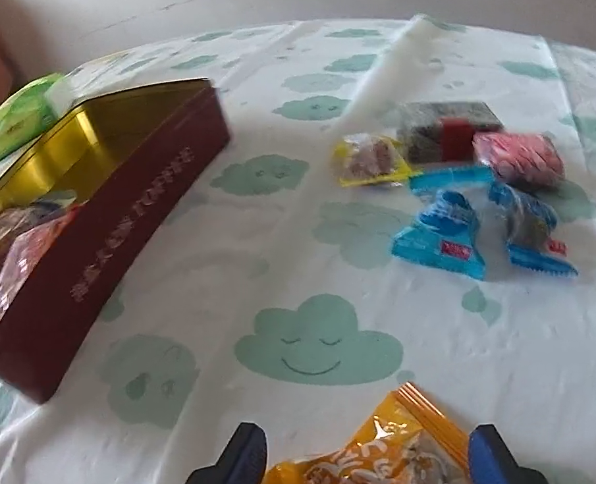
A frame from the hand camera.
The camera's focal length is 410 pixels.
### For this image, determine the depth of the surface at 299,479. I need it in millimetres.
around 112 mm

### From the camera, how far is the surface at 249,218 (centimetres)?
around 23.2 cm

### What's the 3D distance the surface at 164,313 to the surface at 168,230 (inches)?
around 2.5 in

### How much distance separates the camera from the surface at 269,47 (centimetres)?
around 45.5 cm

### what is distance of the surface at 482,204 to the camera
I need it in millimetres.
around 178 mm

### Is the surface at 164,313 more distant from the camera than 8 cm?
yes

